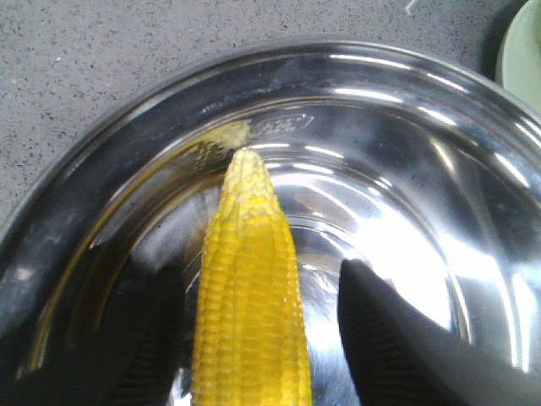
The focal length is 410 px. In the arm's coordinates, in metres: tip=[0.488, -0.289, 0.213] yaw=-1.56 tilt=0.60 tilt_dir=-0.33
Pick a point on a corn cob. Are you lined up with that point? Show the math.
Corn cob: pixel (250, 351)
Where the gripper would land if it went straight down: (237, 283)
Error right in the image ≈ 0.006 m
Error up in the image ≈ -0.024 m
Image right, in the arm's axes = (cos(yaw), sin(yaw)) = (cos(-1.56), sin(-1.56)) = (0.011, -1.000)
Image up, in the arm's axes = (-sin(yaw), cos(yaw)) = (1.000, 0.011)
Move = error right × image right + error up × image up = 0.006 × (0.011, -1.000) + (-0.024) × (1.000, 0.011) = (-0.024, -0.006) m
New position = tip + move = (0.488, -0.289) + (-0.024, -0.006) = (0.464, -0.295) m
Length of the move = √((-0.024)² + (-0.006)²) = 0.025 m
Lined up (within 0.02 m)? 0.025 ≥ 0.02, so no
